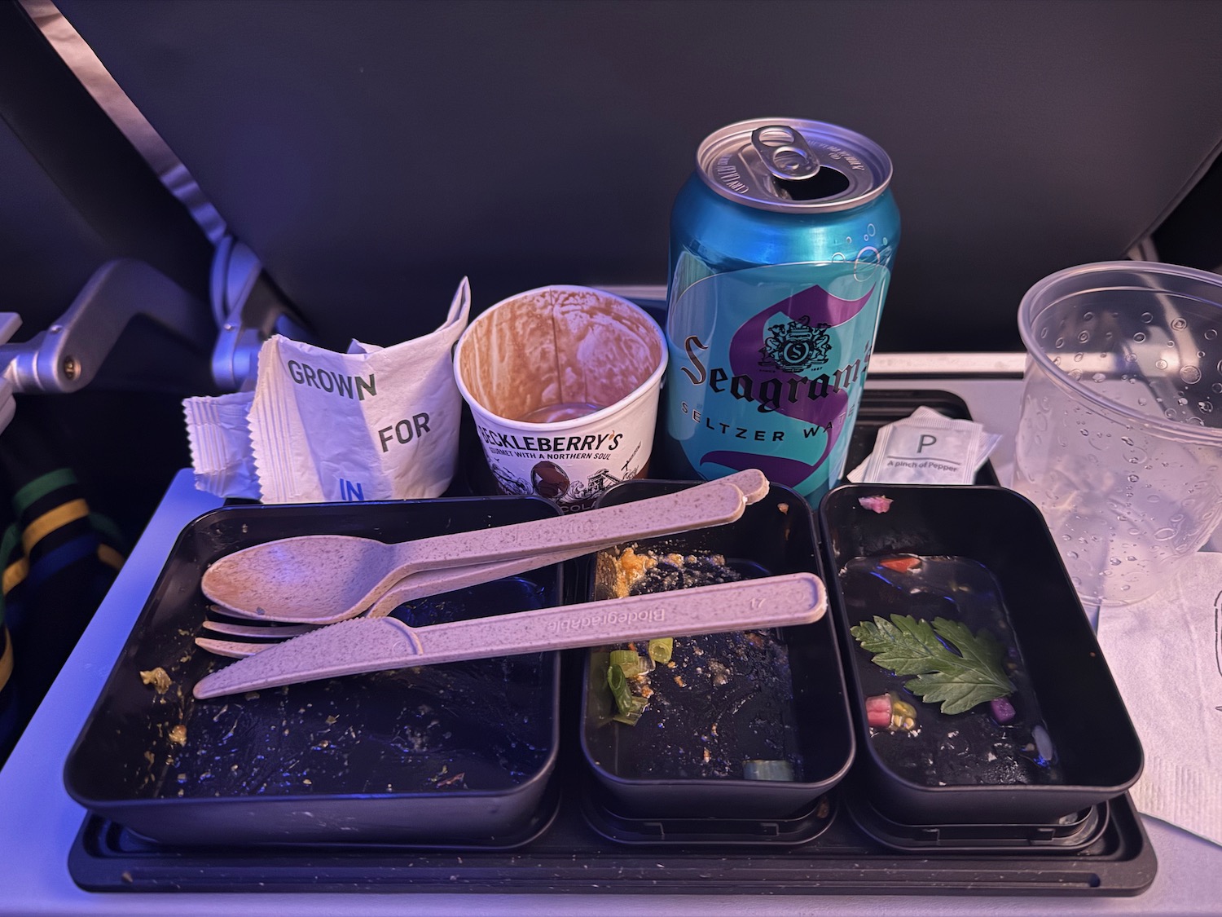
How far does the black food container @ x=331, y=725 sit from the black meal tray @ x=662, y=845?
Somewhere around 10.2 centimetres.

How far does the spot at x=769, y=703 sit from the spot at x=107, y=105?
Somewhere around 31.3 centimetres.

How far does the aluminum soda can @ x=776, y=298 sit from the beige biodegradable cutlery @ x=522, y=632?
Somewhere around 11.9 centimetres.

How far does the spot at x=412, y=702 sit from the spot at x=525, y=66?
Somewhere around 20.1 centimetres.

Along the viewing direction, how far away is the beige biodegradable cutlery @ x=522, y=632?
The camera is 29.5 centimetres from the beige biodegradable cutlery @ x=522, y=632.

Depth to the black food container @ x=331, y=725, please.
Somewhere near 31.4 centimetres.

